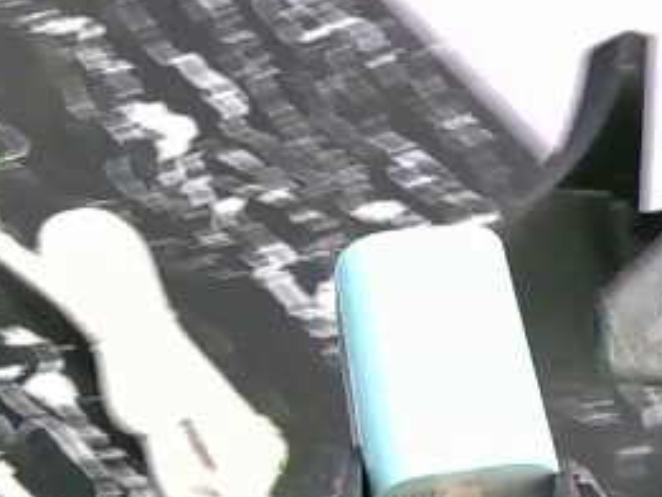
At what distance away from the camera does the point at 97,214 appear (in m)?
0.508

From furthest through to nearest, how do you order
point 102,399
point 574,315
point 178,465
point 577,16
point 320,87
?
point 577,16, point 320,87, point 102,399, point 178,465, point 574,315

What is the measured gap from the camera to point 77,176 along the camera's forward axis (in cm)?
55.6

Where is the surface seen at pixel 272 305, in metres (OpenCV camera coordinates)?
(-0.031, 0.033, 0.559)

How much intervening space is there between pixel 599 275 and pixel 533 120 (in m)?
0.533

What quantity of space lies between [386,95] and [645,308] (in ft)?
1.840

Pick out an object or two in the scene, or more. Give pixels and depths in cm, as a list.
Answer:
- mint plug [434, 379]: 13.1 cm

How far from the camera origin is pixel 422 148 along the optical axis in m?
0.692

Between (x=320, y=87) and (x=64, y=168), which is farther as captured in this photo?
(x=320, y=87)

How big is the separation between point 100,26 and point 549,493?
550 millimetres

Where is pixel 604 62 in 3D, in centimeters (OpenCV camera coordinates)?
(7.7, -5.2, 27.7)

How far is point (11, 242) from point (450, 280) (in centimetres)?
39.4

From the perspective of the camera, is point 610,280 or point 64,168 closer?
point 610,280

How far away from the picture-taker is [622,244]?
10.24 inches

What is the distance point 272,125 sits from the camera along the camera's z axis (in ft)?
2.105

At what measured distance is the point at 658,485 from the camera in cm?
60.1

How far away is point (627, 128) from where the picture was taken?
0.869 feet

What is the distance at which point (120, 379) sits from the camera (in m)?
0.471
